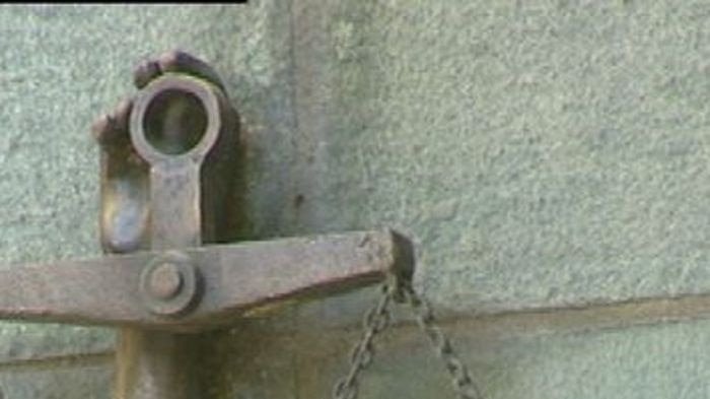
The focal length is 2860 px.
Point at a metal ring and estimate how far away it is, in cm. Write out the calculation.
Position in the image: (185, 87)
Opposite edges: (131, 139), (217, 96)
Span in pixels = sqrt((217 - 131)^2 + (139 - 96)^2) = 96 px
True span: about 8.0 cm
Depth = focal length * true span / span in pixels = 2860 * 8.0 / 96 = 238.3 cm
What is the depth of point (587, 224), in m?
2.381
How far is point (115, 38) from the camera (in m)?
2.500
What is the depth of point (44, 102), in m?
2.497
